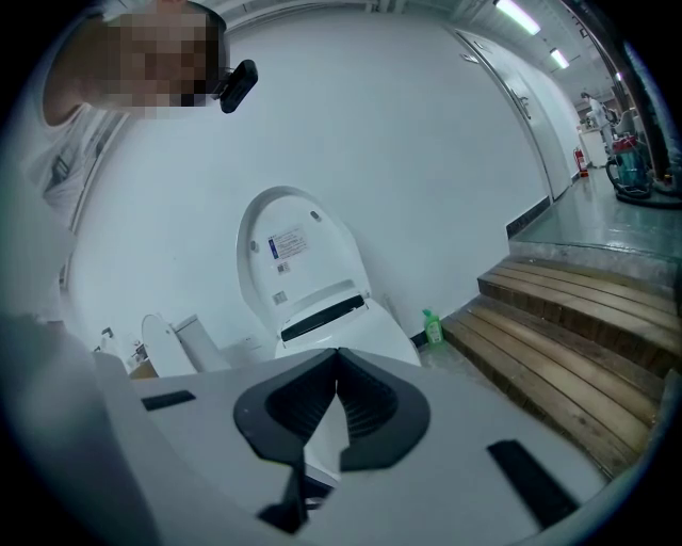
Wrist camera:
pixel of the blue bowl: Blue bowl not found
the surface at (360, 315) observed depth: 19 inches
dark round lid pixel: Dark round lid not found
